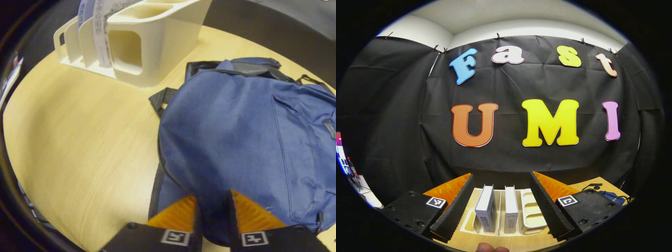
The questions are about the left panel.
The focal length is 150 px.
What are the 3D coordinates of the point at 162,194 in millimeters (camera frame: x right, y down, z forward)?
(-10, 78, 146)

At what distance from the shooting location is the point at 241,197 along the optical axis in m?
0.11

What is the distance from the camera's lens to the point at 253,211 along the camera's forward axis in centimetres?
8.4

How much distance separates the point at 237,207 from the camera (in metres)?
0.10

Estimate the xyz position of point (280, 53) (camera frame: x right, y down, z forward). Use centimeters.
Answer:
(39.8, -34.3, 42.3)

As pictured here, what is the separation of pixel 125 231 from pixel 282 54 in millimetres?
694

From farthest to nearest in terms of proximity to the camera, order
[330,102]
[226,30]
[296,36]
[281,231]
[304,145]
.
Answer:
1. [226,30]
2. [296,36]
3. [330,102]
4. [304,145]
5. [281,231]

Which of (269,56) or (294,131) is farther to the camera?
(269,56)

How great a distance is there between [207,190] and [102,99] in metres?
0.22

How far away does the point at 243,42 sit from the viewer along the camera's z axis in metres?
0.45

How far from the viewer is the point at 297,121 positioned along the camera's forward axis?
17.0 centimetres

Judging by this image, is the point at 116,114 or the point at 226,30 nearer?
the point at 116,114

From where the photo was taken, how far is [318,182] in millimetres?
115

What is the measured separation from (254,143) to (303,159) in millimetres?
77

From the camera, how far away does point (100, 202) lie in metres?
0.15

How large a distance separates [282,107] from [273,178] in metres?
0.13

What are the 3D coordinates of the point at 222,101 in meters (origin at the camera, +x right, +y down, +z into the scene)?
(0.067, -0.037, 0.187)

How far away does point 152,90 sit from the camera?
25.3 centimetres

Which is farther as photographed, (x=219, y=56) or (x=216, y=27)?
(x=216, y=27)

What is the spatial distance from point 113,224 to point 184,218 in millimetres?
106

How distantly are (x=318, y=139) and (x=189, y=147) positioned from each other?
20.9cm

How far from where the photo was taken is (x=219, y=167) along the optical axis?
144 millimetres

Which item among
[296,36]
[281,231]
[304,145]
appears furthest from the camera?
[296,36]
